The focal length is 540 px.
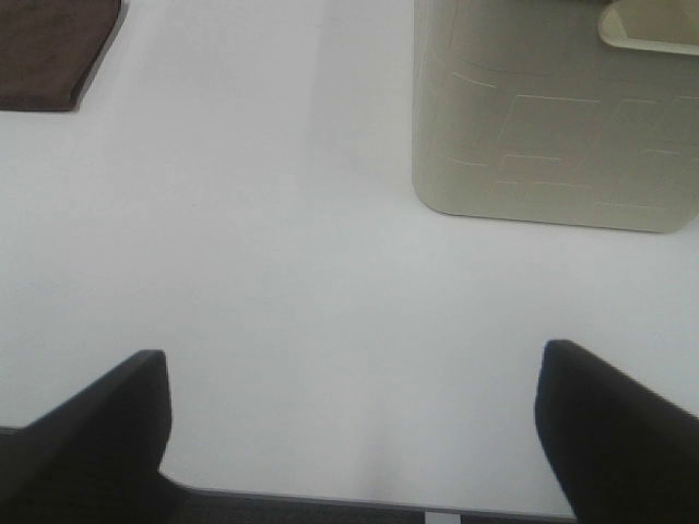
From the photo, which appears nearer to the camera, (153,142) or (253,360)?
(253,360)

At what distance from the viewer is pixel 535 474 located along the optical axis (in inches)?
12.67

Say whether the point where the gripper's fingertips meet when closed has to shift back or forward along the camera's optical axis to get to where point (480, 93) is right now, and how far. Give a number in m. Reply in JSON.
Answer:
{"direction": "forward", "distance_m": 0.185}

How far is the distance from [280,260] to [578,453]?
31.0cm

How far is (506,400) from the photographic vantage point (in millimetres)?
346

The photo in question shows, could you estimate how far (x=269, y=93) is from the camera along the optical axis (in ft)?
1.626

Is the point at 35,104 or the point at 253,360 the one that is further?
the point at 35,104

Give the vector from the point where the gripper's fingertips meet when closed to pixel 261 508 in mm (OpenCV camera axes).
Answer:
(-49, 117, 187)

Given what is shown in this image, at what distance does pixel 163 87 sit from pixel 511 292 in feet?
1.142

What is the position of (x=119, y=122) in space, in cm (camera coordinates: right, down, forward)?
(-19.5, -10.2, 46.7)

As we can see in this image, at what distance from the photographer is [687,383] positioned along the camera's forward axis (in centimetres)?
35.6

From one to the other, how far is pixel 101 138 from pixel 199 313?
0.627 ft

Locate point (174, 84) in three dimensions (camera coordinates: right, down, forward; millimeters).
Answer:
(-158, -143, 496)

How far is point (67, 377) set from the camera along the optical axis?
13.56 inches

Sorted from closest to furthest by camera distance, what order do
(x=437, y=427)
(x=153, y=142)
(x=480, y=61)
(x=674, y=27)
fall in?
(x=480, y=61) → (x=437, y=427) → (x=153, y=142) → (x=674, y=27)

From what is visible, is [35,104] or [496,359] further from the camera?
[35,104]

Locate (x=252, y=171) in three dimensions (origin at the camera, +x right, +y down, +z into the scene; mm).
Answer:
(-79, -58, 443)

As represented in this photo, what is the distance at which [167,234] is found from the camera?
40.6 centimetres

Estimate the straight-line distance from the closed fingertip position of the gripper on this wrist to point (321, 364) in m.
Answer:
0.240

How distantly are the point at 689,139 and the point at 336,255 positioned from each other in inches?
9.17

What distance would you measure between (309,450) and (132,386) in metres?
0.245

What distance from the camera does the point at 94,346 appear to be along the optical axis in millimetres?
356

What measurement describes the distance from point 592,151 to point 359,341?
7.45 inches

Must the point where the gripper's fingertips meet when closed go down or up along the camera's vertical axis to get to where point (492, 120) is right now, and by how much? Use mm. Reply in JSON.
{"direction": "up", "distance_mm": 103}

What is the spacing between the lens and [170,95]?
1.604 ft

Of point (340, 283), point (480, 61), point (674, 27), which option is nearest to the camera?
point (480, 61)

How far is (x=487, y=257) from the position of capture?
1.329 feet
